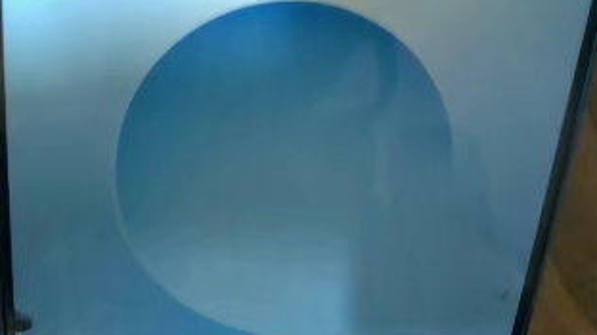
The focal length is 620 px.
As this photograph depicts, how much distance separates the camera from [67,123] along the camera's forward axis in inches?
3.18

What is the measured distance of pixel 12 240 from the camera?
85mm

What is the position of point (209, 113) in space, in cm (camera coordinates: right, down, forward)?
(-1.2, -0.7, 8.3)

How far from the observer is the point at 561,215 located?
10.0cm

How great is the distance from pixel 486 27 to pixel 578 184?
1.20 inches

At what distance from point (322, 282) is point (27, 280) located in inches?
1.70

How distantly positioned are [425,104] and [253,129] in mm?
24

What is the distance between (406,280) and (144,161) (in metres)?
0.043

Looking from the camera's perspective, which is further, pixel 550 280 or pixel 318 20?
pixel 550 280

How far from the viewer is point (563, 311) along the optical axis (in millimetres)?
106

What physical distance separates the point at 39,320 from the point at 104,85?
0.037 m

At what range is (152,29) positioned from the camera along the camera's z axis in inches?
3.09

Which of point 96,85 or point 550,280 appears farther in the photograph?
point 550,280

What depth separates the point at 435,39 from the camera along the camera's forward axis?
8.5 cm

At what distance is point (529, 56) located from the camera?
0.089 metres

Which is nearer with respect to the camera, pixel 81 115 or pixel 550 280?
pixel 81 115

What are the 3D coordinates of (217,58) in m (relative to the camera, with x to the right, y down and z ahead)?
(-0.011, -0.014, 0.081)

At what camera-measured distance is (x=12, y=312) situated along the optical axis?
0.088 meters

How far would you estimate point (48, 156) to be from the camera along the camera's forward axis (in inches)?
3.22

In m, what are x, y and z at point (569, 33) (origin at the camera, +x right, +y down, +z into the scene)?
(0.036, -0.018, 0.089)
